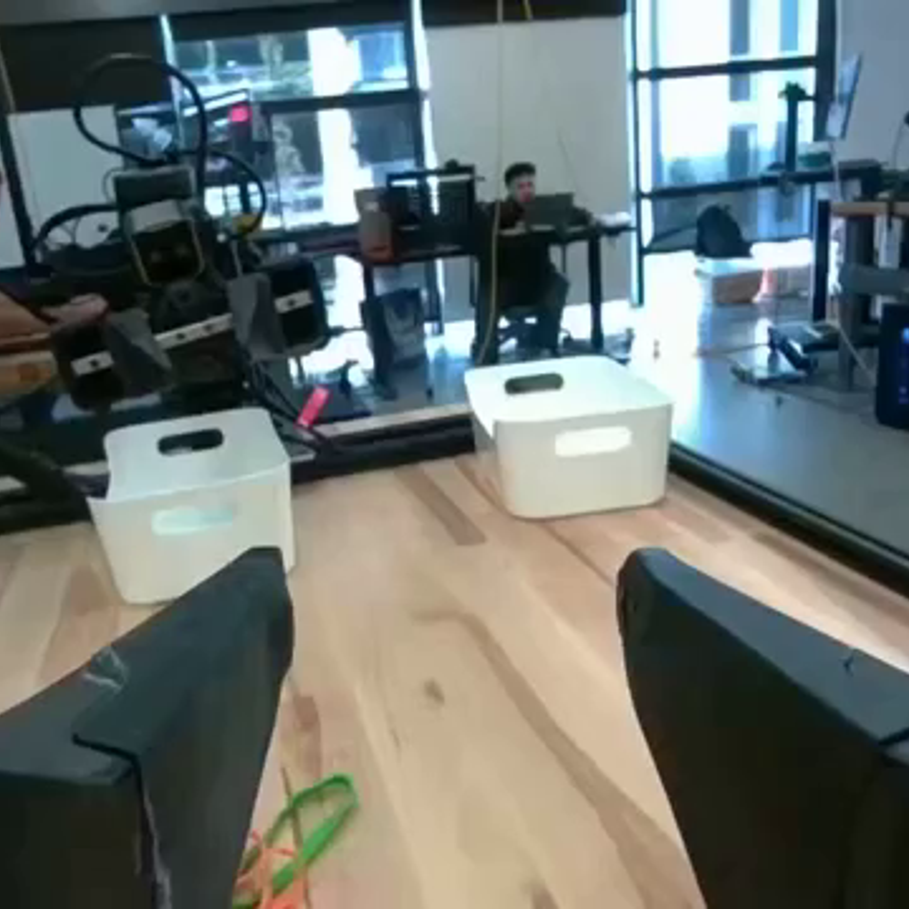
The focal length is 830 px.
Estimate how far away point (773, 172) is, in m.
4.017
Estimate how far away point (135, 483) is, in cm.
68.6
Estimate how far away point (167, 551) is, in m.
0.556
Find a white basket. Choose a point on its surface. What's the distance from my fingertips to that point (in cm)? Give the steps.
Where the fingertips would meet: at (469, 590), depth ≈ 10.9 cm
White basket: at (195, 506), depth ≈ 55.1 cm
Forward = object depth - fingertip depth = 55.1 - 10.9 = 44.2 cm
Right of the fingertips ≈ -14.0 cm
Down from the fingertips ≈ 1.9 cm
Total distance = √(forward² + right² + down²) = √(44.2² + (-14.0)² + 1.9²) = 46.4 cm
